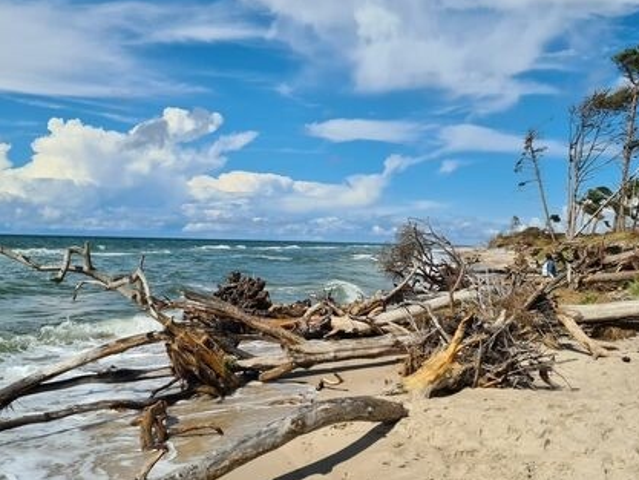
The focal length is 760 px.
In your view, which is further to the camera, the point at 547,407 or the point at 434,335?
the point at 434,335

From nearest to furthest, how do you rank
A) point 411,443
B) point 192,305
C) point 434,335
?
point 411,443
point 434,335
point 192,305

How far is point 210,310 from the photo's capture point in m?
9.46

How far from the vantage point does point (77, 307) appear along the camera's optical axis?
17.7 meters

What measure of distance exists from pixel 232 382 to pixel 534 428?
12.6 feet

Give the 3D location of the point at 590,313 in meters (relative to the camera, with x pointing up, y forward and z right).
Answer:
(-0.94, 9.57, 3.47)

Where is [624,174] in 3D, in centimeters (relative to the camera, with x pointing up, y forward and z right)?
(265, 3013, 1229)

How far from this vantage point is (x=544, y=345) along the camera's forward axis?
8.77 m

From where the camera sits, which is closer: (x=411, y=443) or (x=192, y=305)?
(x=411, y=443)

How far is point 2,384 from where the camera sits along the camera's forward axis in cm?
948

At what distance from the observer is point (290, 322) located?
1005cm

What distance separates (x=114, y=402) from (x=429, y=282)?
303 inches

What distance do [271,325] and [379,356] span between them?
4.54ft

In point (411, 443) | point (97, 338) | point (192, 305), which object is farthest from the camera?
point (97, 338)

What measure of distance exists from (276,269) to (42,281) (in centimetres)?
1337

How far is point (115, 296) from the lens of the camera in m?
21.0

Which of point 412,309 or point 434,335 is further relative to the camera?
point 412,309

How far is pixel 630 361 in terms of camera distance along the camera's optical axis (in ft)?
25.4

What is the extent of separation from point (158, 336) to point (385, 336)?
9.05 ft

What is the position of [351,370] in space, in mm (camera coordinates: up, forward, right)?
(-1545, 8932, 383)

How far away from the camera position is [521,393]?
6273 mm

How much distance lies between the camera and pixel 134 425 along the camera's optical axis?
7062 mm

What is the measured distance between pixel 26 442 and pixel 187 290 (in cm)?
333
